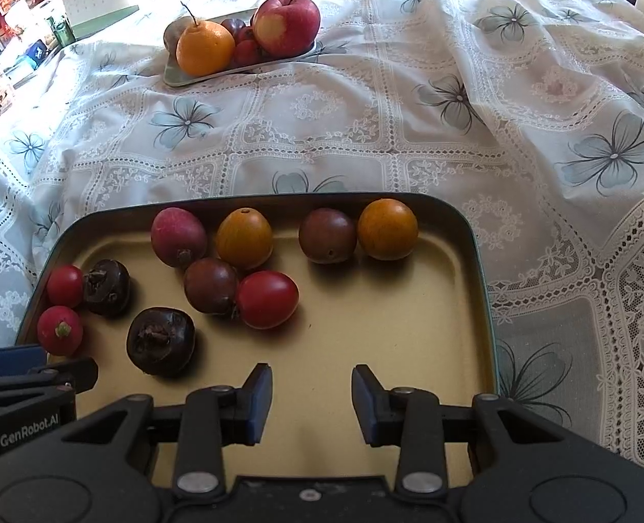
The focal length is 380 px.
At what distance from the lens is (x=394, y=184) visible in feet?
0.886

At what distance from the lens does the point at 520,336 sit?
0.670ft

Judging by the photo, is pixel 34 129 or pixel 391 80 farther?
pixel 34 129

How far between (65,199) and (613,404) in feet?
1.437

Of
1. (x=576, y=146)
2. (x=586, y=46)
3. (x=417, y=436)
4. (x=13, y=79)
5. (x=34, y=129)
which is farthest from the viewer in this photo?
(x=13, y=79)

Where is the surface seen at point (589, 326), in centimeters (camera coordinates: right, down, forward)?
(15.0, 3.4, 17.3)

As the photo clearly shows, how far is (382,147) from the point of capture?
29.4 cm

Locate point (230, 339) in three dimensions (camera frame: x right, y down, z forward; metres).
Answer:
(-0.057, 0.048, 0.231)

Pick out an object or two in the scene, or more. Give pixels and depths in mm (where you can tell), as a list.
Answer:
- lace floral tablecloth (559,148)
- gold tray (405,343): 215 mm
- bitten apple (287,24): 351 mm

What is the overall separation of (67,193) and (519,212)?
0.389m

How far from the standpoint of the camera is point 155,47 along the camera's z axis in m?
0.461

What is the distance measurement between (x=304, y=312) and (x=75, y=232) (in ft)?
0.669

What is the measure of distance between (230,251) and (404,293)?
112 mm

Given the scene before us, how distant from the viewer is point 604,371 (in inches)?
5.99

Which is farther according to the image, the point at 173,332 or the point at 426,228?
the point at 426,228

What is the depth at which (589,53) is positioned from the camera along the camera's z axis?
11.00 inches

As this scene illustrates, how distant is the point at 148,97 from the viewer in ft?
1.210

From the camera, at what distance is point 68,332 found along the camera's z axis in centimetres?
21.7
